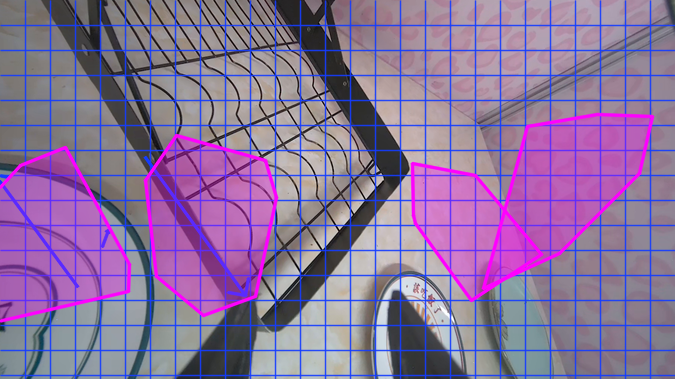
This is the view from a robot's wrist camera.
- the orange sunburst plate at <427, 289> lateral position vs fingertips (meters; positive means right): 0.163
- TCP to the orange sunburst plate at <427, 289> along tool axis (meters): 0.195
